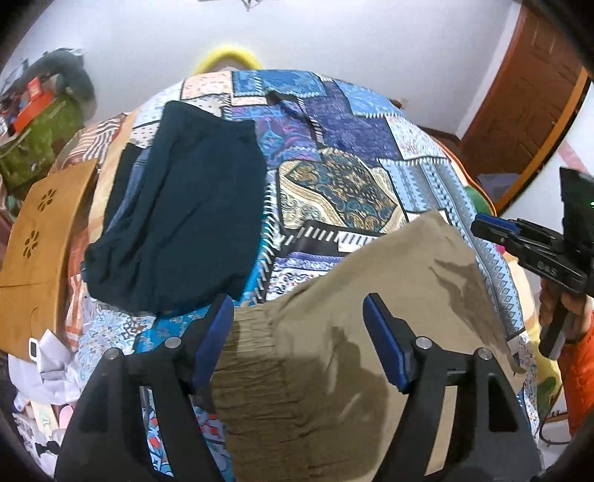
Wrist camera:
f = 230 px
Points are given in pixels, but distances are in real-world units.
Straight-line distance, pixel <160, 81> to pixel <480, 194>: 1517 mm.
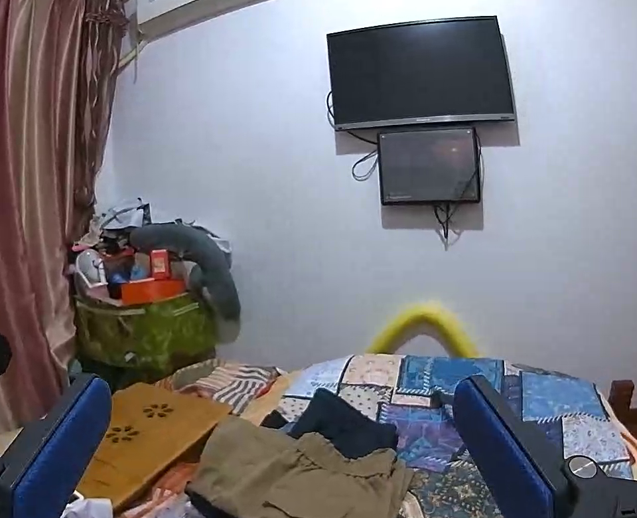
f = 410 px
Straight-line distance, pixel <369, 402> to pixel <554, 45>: 1533 mm.
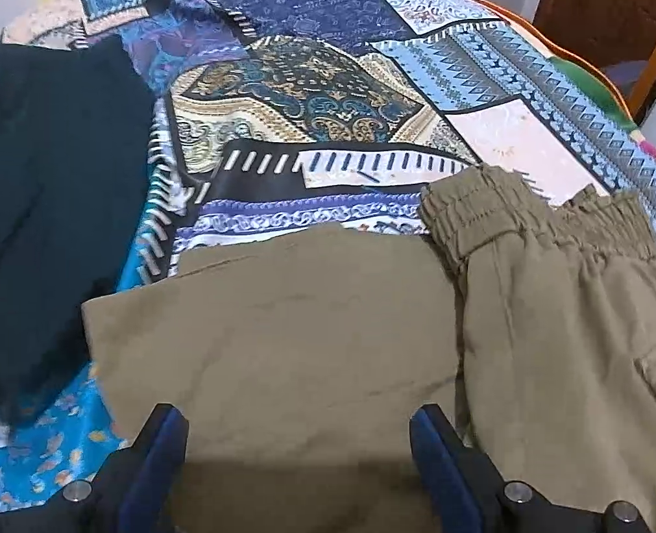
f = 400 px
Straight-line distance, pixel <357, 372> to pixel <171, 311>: 69 mm.
